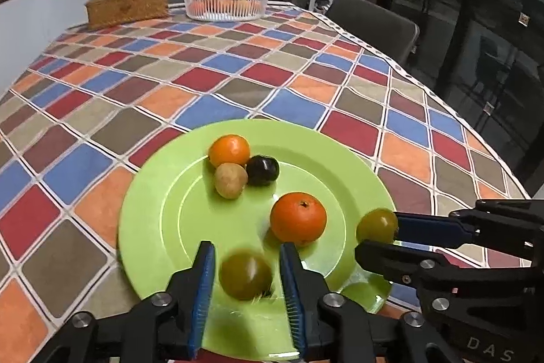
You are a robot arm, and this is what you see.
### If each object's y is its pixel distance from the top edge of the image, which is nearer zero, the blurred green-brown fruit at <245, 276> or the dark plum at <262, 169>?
the dark plum

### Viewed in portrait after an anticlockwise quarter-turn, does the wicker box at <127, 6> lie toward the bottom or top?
bottom

